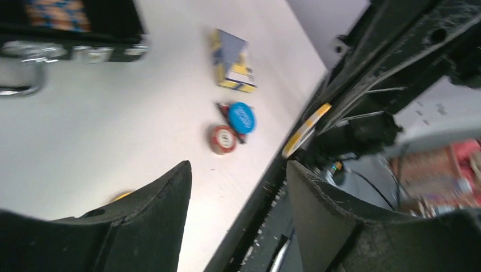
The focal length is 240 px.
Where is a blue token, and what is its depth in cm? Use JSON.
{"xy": [241, 114], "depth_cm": 36.6}
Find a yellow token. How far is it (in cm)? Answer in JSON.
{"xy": [304, 131], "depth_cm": 14.1}
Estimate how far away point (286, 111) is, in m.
0.483
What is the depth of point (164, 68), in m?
0.315
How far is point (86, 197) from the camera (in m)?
0.216
